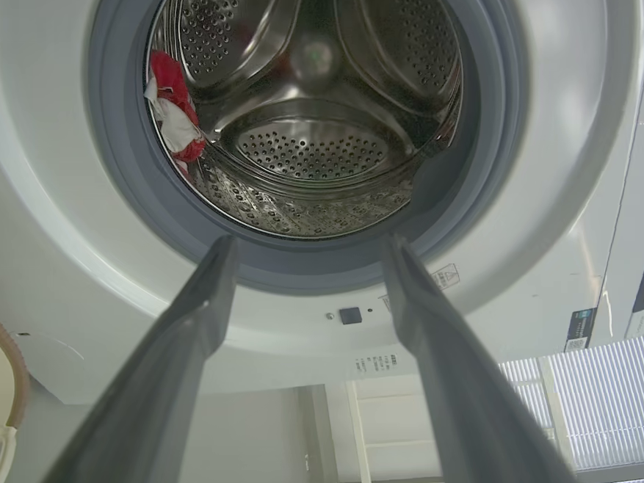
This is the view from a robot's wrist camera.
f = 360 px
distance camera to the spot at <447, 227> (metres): 0.329
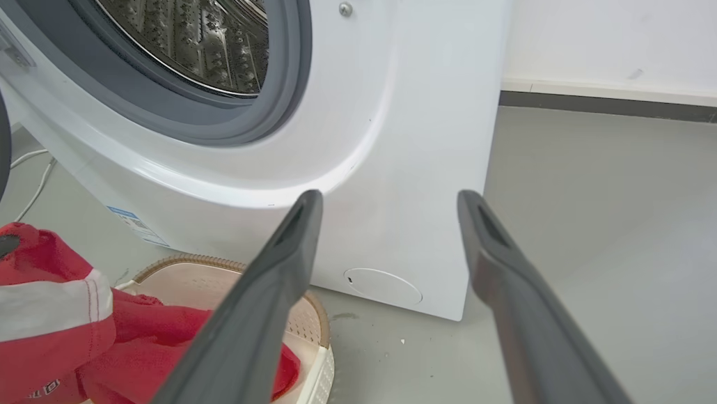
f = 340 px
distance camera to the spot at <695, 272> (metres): 0.502
